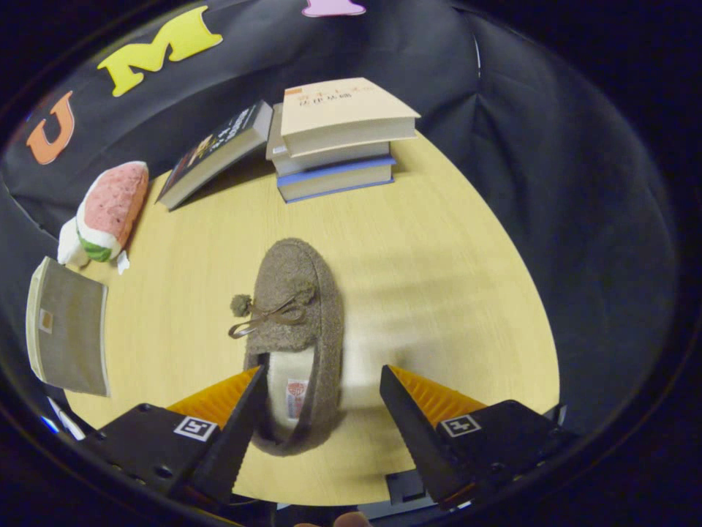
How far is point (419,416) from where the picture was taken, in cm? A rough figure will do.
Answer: 8 cm
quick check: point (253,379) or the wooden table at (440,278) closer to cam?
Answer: point (253,379)
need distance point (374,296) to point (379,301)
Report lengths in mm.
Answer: 7 mm
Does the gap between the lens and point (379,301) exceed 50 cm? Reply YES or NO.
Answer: NO
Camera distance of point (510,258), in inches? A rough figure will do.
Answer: 10 in
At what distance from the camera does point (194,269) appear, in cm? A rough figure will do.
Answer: 29 cm
